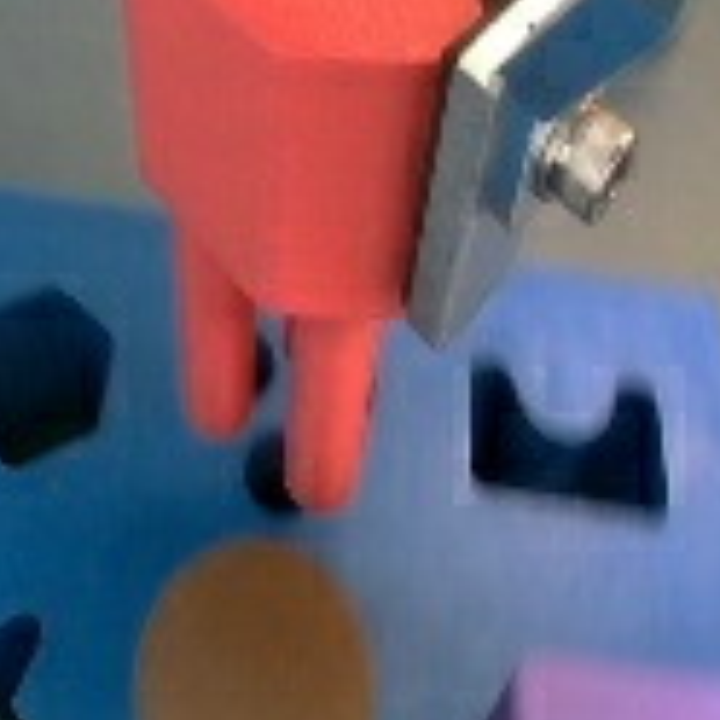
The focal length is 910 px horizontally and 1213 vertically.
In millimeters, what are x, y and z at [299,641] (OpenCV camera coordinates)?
(-11, 37, 159)

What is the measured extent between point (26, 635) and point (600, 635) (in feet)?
0.445

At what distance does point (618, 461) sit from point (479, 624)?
7.5 cm

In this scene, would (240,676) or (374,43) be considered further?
(240,676)

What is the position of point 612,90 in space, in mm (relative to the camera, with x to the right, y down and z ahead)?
(101, -82, 380)

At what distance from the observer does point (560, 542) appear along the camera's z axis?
0.760 ft

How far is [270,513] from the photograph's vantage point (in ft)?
0.801

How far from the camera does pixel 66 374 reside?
267 mm

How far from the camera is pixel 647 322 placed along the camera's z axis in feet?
0.869

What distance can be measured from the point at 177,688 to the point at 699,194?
0.276 meters

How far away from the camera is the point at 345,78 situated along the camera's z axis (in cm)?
11.5

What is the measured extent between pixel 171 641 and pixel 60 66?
0.246 m

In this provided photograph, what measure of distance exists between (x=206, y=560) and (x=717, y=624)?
0.131 meters

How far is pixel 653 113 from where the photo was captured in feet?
1.236

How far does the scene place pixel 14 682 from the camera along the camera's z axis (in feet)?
0.709

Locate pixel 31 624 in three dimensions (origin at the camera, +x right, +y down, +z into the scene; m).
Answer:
(-0.077, 0.047, 0.206)

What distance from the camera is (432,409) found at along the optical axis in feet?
0.799

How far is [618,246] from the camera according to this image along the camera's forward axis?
0.343m
